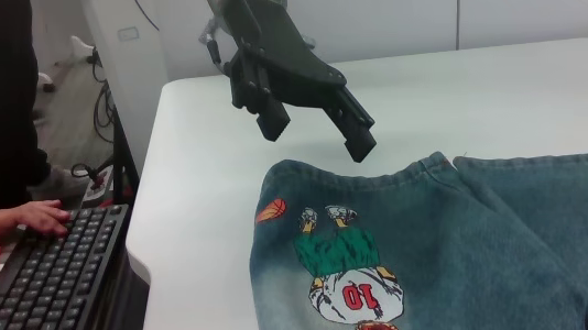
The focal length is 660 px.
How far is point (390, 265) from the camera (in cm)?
46.6
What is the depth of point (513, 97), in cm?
71.9
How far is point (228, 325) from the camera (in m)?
0.434
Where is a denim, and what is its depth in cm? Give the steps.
Pixel: (404, 287)
Endpoints: (251, 278), (577, 278)
Size in the image = 577 − 251 = 326 px
Real size ≈ 21.4 cm
Depth = focal length × real size ÷ size in the image = 660 × 21.4 ÷ 326 = 43.3 cm
